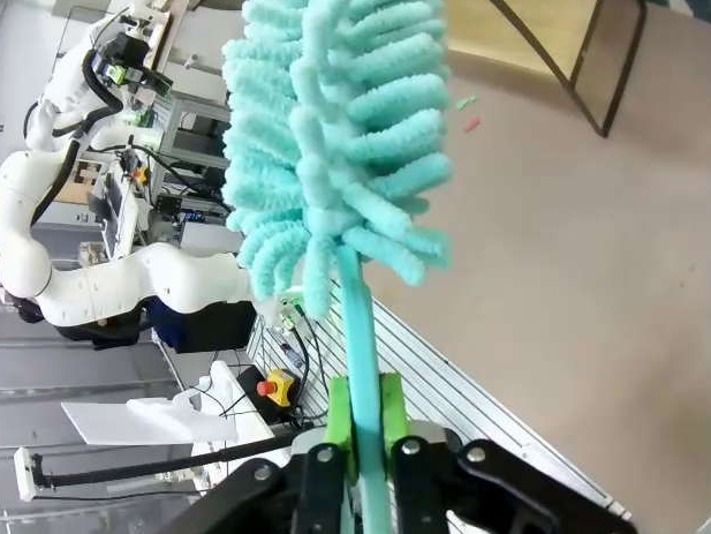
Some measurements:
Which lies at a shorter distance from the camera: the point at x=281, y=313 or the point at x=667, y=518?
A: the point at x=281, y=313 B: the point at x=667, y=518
B
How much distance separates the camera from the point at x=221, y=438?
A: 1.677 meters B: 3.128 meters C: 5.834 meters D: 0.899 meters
D
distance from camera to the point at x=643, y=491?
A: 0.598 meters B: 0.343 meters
B
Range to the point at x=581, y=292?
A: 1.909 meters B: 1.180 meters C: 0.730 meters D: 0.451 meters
D
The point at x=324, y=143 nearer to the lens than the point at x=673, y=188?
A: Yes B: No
A
